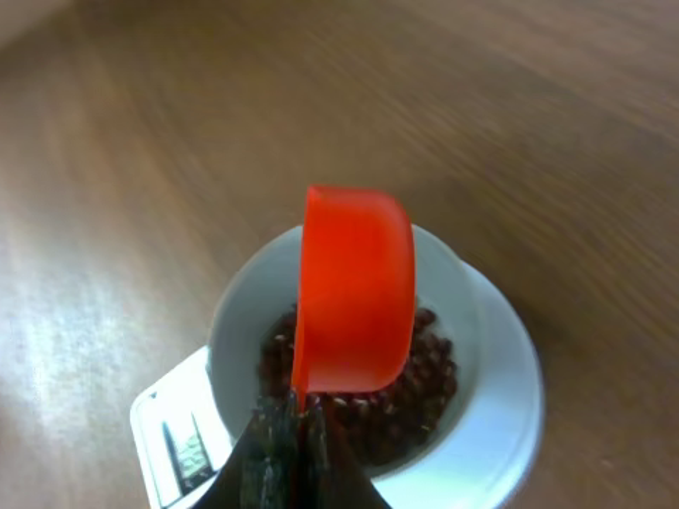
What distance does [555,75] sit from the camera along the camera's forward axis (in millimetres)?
346

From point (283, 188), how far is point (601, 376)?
243 millimetres

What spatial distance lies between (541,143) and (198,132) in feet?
0.979

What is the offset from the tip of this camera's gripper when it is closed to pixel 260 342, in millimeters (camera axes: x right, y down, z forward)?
(-31, 9, 133)

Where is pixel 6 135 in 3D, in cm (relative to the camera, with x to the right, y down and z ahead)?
(-43.2, -15.5, 55.6)

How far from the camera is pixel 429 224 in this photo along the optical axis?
311mm

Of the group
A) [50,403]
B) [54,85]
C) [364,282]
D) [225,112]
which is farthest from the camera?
[54,85]

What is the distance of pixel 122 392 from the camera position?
30.8 cm

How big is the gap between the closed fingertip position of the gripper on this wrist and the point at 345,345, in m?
0.019

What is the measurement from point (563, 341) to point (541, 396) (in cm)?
3.9

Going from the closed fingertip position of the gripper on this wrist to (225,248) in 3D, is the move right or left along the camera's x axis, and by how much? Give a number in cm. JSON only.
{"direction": "left", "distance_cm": 8.0}

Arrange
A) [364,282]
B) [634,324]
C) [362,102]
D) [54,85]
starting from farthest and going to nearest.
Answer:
1. [54,85]
2. [362,102]
3. [634,324]
4. [364,282]

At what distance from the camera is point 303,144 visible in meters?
0.383

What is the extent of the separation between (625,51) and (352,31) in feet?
0.748

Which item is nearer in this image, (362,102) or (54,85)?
(362,102)

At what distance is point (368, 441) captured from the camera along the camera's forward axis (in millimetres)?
208

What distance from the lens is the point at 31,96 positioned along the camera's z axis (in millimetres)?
588

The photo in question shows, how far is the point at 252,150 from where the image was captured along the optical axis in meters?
0.398

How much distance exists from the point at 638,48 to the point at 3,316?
54.7cm

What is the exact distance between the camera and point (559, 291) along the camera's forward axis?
264 mm

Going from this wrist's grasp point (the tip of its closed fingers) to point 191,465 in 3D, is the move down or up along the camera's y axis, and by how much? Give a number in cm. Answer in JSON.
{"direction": "down", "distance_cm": 8.4}

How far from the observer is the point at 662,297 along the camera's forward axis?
24.9 centimetres

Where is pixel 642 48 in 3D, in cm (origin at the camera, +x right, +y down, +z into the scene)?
(21.0, -14.4, 33.7)

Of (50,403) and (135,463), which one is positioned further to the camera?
(50,403)

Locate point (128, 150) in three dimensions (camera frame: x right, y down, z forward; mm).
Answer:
(-218, -107, 455)

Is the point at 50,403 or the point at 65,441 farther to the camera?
the point at 50,403

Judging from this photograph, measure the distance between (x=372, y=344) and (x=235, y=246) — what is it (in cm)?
26.3
